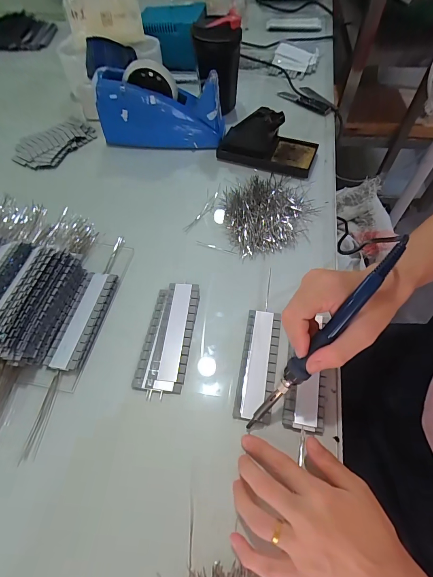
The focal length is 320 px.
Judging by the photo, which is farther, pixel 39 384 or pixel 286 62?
pixel 286 62

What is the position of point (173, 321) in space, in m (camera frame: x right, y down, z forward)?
(-0.052, 0.039, 0.388)

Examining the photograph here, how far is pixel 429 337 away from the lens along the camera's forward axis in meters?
0.469

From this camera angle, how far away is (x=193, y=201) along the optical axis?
0.495 metres

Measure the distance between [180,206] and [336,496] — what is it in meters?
0.407

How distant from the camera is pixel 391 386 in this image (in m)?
0.462

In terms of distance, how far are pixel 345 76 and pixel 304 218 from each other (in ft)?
3.211

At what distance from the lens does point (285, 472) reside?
0.925ft

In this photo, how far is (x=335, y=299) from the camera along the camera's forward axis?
0.269 metres

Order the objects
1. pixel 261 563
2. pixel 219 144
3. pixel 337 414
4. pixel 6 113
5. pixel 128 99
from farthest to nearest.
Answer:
1. pixel 6 113
2. pixel 219 144
3. pixel 128 99
4. pixel 337 414
5. pixel 261 563

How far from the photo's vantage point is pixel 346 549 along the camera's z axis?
0.787 feet

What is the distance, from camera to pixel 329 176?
1.746 feet

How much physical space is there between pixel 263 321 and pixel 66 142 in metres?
0.481

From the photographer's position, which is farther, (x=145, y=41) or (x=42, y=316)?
(x=145, y=41)

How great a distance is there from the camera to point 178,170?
1.778ft

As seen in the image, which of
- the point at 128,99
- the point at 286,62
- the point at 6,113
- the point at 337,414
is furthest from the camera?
the point at 286,62

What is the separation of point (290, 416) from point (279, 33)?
0.912 m

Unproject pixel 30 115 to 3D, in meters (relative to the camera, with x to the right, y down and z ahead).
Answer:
(-0.367, -0.341, 0.633)

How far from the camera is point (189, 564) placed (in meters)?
0.266

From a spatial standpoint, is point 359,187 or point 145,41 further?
point 359,187

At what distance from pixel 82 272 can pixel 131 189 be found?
0.579ft

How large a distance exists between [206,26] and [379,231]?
69.8cm

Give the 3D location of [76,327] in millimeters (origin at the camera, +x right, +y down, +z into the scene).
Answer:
(-165, 46, 379)
